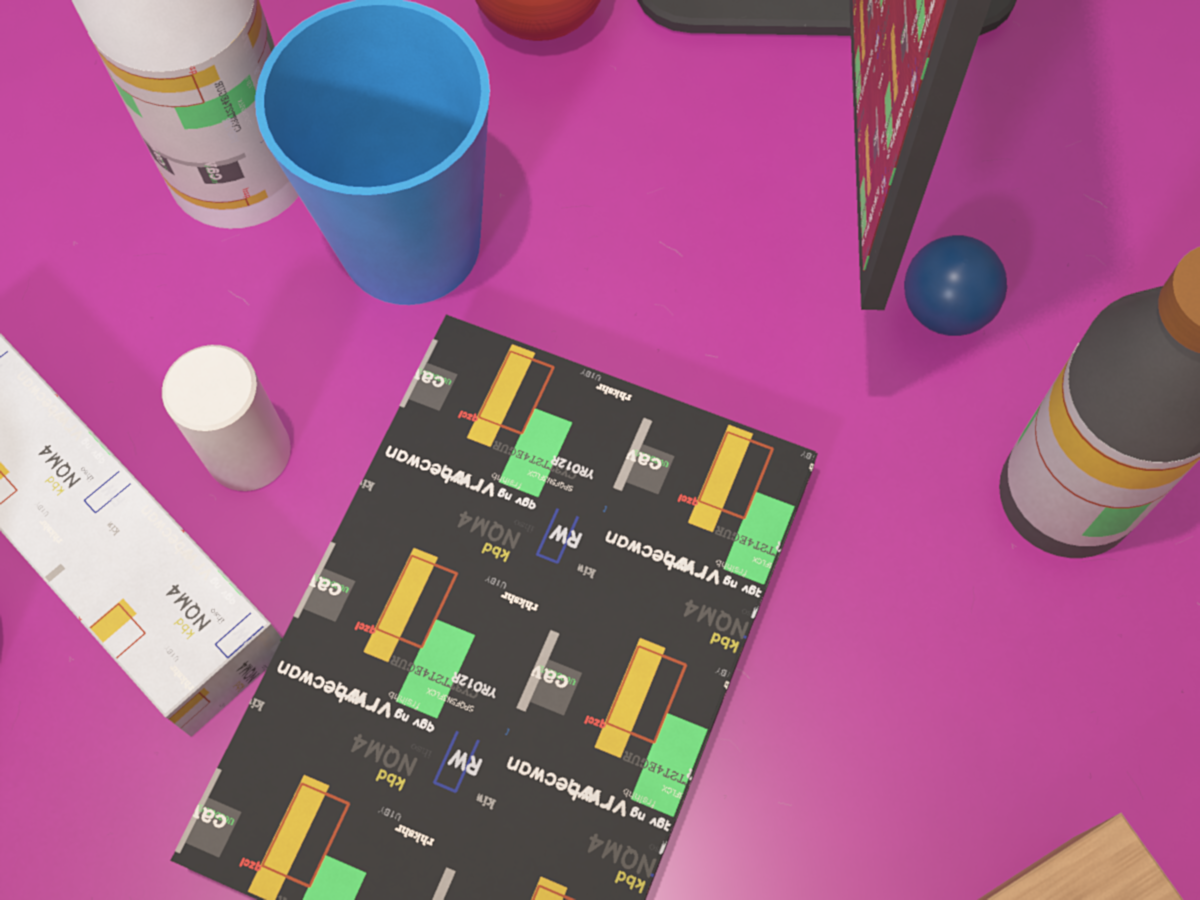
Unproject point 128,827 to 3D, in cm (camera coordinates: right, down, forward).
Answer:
(-16.9, 13.6, 54.9)

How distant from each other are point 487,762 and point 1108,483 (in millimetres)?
232

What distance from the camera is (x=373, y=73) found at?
58.4cm

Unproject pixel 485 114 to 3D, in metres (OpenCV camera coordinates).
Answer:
(-0.040, -0.118, 0.536)

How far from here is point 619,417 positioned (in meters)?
0.581

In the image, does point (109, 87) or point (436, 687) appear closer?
point (436, 687)

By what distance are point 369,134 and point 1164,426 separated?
324mm

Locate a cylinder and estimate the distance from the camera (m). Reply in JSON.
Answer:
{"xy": [227, 417], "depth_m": 0.540}

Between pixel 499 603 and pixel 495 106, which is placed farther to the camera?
pixel 495 106

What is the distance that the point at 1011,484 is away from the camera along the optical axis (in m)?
0.575

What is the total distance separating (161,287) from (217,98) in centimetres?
10.2

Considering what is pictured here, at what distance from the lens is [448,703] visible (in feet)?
1.774

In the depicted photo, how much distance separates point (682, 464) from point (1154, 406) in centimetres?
17.6

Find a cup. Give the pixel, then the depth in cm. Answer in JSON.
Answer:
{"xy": [384, 129], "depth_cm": 61.2}

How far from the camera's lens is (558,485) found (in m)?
0.571

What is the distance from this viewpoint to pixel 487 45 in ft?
2.213

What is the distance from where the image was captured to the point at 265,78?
0.543 metres

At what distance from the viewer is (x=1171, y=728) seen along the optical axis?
557mm

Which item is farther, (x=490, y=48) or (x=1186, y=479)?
(x=490, y=48)
